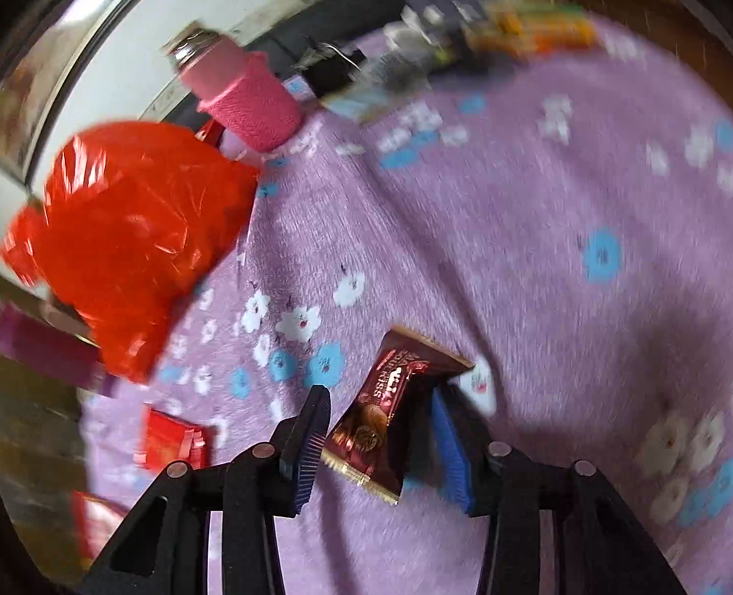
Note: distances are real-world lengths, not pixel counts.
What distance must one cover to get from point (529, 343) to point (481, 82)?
8.86 inches

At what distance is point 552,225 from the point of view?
0.401ft

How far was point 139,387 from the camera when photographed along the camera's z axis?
24.6cm

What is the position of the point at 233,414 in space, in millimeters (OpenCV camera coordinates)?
(-85, 73, 167)

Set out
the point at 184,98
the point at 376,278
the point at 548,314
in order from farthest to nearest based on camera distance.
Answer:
the point at 184,98 > the point at 376,278 > the point at 548,314

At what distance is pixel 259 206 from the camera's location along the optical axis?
0.729ft

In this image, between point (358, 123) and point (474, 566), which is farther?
point (358, 123)

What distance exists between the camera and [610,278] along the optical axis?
3.92 inches

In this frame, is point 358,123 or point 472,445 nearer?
point 472,445

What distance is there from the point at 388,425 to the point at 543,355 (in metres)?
0.068

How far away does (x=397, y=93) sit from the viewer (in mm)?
232

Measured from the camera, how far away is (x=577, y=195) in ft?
0.391

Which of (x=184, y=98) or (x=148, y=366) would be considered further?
(x=184, y=98)

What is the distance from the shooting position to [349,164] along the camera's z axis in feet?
0.636

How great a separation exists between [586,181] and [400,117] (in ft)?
0.511

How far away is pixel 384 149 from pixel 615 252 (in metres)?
0.165

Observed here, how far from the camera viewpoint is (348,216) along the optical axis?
0.182 meters

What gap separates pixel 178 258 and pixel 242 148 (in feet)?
0.675

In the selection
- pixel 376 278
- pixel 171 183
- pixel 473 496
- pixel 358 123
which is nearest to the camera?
pixel 473 496

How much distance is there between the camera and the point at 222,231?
23.0 cm

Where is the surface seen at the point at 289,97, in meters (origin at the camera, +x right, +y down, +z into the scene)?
(-0.087, -0.222, 0.271)

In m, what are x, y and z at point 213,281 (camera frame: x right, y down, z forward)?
(-0.129, -0.015, 0.229)

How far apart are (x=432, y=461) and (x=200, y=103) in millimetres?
369
